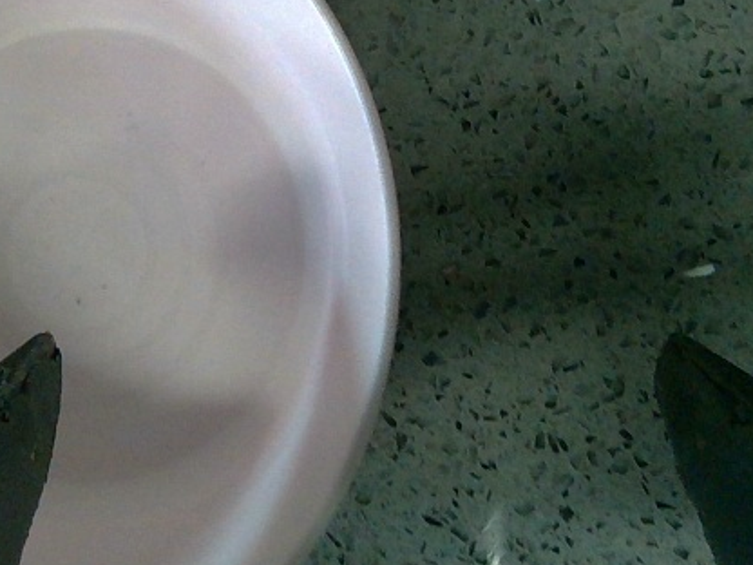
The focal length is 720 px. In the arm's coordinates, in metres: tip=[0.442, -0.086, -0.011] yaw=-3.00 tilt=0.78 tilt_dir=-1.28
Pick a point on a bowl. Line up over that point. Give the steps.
Bowl: at (38, 95)
Where the gripper would land: (355, 355)
Gap right in the image ≈ -0.057 m
Gap up in the image ≈ 0.045 m
Image right, in the arm's axes = (cos(yaw), sin(yaw)) = (cos(-3.00), sin(-3.00)) = (-0.990, -0.141)
Image up, in the arm's axes = (-sin(yaw), cos(yaw)) = (0.141, -0.990)
Move = gap right · image right + gap up · image up = -0.057 · (-0.990, -0.141) + 0.045 · (0.141, -0.990) = (0.063, -0.037) m
Target = tip + move = (0.442, -0.086) + (0.063, -0.037) = (0.505, -0.123) m
Length of the move = √(0.063² + (-0.037)²) = 0.073 m
Lined up before the move (within 0.02 m)? 0.073 ≥ 0.02, so no
